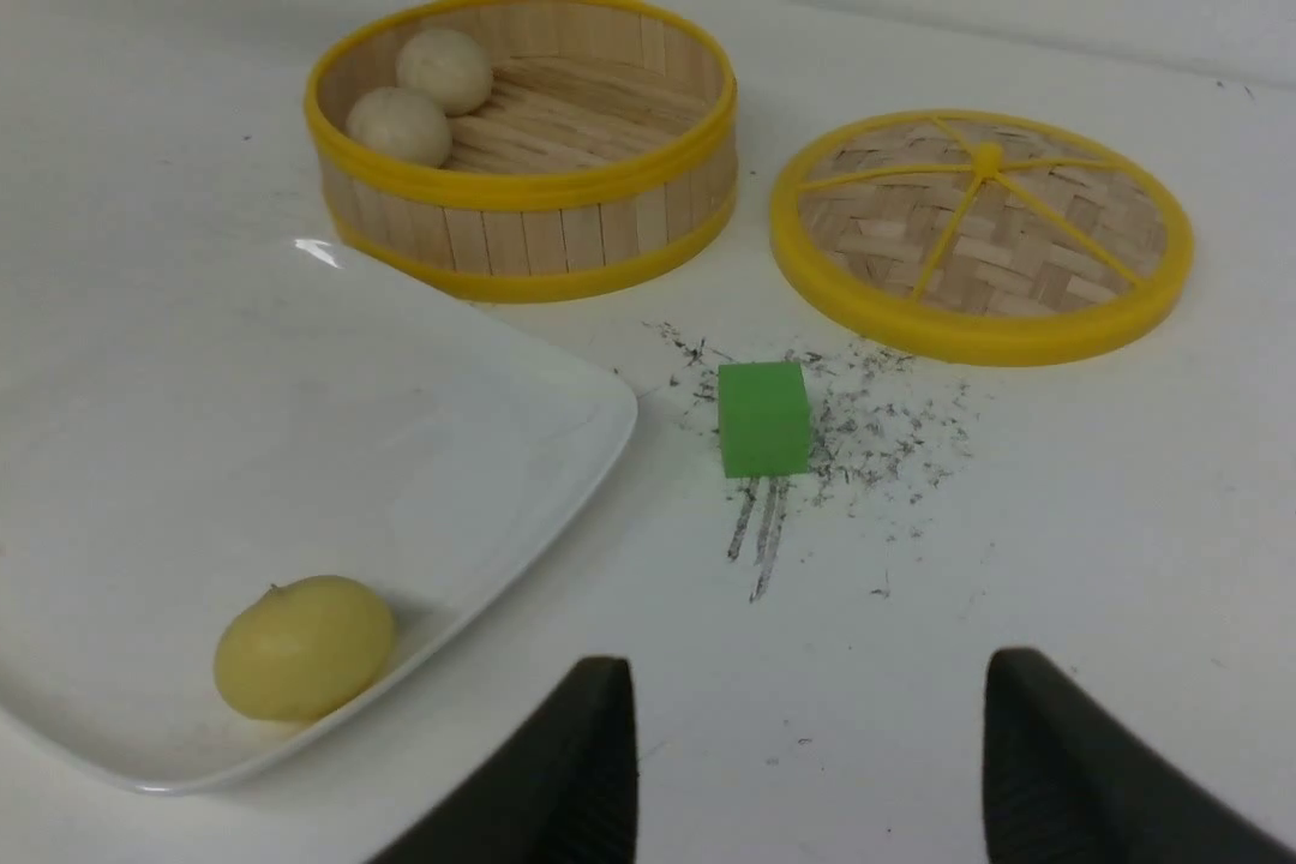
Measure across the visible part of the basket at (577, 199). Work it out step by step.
Physical size ≈ 20.4 cm
Edges: (317, 151), (735, 151)
Size in pixels = 735 - 317 = 418 px
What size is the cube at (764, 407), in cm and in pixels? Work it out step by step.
Physical size ≈ 4.7 cm
Edges: (762, 362), (767, 475)
Size in pixels = √((767 - 762)² + (475 - 362)²) = 113 px
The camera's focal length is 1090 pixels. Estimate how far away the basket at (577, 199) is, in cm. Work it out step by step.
Distance = focal length · physical size / size in pixels = 1090 · 20.4 / 418 = 53.2 cm
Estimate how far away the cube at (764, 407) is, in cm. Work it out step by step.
Distance = focal length · physical size / size in pixels = 1090 · 4.7 / 113 = 45.3 cm
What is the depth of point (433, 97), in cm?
59.2
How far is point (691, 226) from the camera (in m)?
0.556
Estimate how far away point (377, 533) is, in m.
0.418
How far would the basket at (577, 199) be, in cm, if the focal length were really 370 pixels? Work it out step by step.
Distance = focal length · physical size / size in pixels = 370 · 20.4 / 418 = 18.1 cm
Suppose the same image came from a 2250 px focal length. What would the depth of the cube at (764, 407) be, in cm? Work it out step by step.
Distance = focal length · physical size / size in pixels = 2250 · 4.7 / 113 = 93.6 cm
